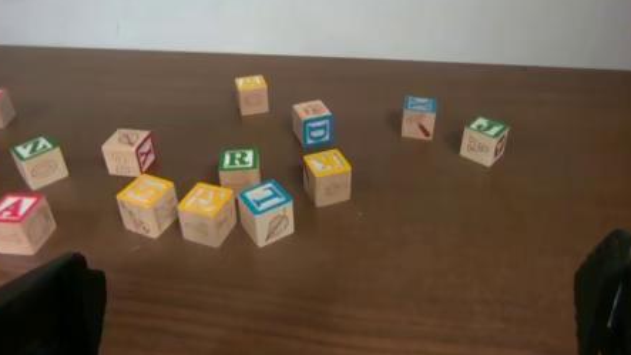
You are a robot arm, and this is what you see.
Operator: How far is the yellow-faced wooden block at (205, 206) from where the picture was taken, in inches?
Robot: 12.9 in.
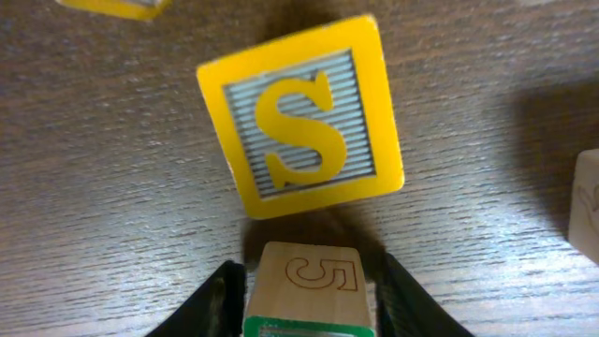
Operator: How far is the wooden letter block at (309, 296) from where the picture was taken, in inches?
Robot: 3.0 in.
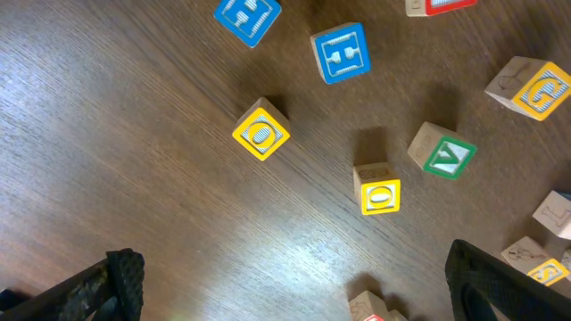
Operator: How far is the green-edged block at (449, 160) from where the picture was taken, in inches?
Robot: 8.4 in.
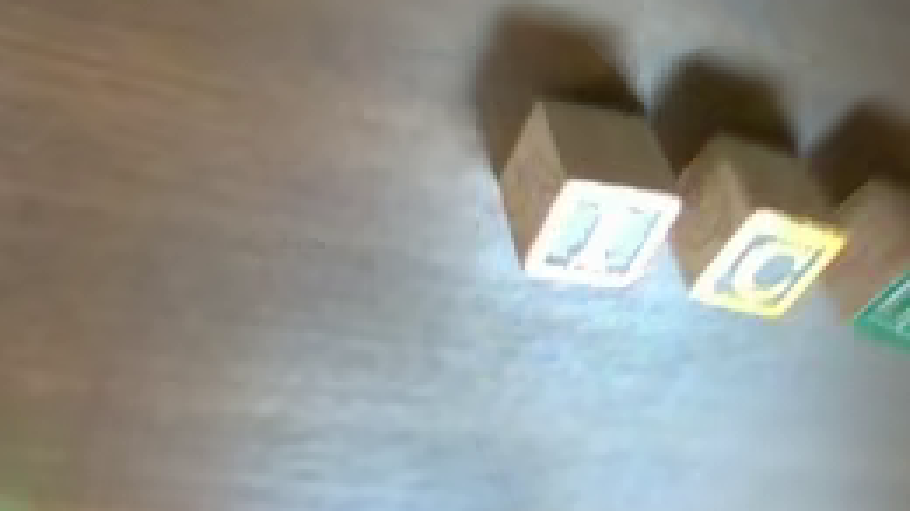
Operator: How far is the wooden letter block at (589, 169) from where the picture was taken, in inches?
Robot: 10.0 in.
